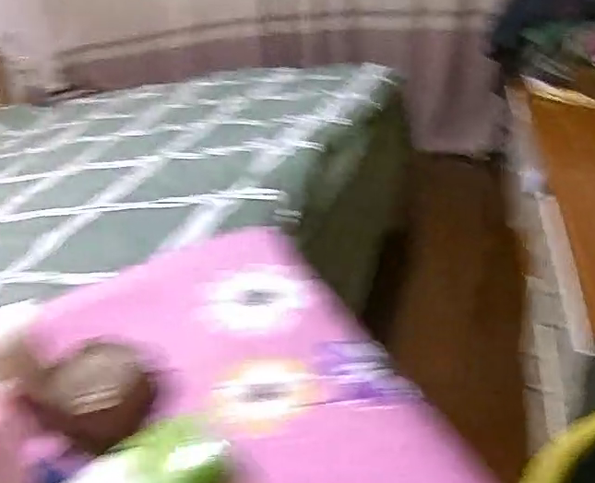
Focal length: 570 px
Of the two, the spot at (523,6) and the spot at (343,406), which one is farther back?
spot at (523,6)

how far away is the spot at (580,82) from the camera in this shot
[feet] Number only.
5.5

What is the depth value of the spot at (221,129) (feet)? Number only.
5.0

